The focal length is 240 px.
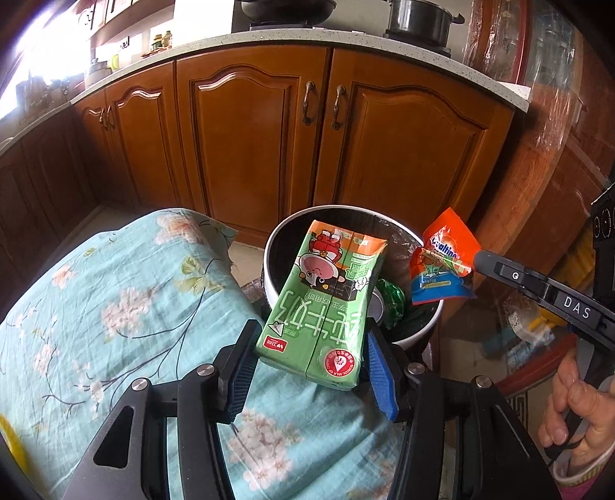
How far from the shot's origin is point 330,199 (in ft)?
1.929

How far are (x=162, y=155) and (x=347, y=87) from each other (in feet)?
1.965

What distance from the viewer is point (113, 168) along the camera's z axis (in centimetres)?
72.5

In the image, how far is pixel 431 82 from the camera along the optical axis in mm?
320

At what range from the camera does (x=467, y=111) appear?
332 mm

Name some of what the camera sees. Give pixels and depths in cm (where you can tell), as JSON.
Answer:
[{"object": "green wrapper", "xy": [391, 303]}, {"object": "pot", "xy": [418, 19]}, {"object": "white bin", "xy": [423, 330]}, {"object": "green milk carton", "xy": [327, 292], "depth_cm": 12.1}, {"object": "orange Ovaltine sachet", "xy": [441, 265]}, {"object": "floral turquoise cloth", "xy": [115, 307], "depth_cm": 20.2}]

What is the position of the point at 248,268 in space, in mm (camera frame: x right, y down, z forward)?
(-203, 37, 797)

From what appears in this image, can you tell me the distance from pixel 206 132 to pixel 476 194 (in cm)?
69.1

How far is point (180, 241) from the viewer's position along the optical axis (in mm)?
277

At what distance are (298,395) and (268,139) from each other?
52.5 centimetres

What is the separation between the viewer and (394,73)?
13.18 inches

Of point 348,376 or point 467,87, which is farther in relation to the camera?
point 467,87

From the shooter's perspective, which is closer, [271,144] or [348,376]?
[348,376]

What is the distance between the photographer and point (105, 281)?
0.223 m

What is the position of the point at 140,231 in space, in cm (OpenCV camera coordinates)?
(-24.1, -3.7, 28.2)

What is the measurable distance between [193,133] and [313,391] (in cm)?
66.5

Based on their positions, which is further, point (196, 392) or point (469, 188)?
point (469, 188)

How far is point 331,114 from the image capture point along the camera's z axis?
0.436m
